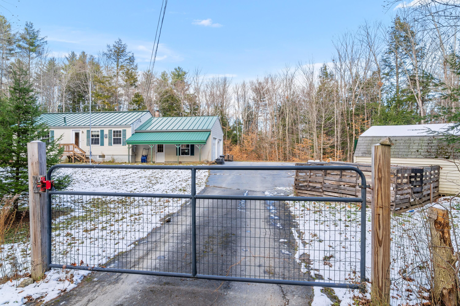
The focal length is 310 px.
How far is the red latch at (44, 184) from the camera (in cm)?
366.0
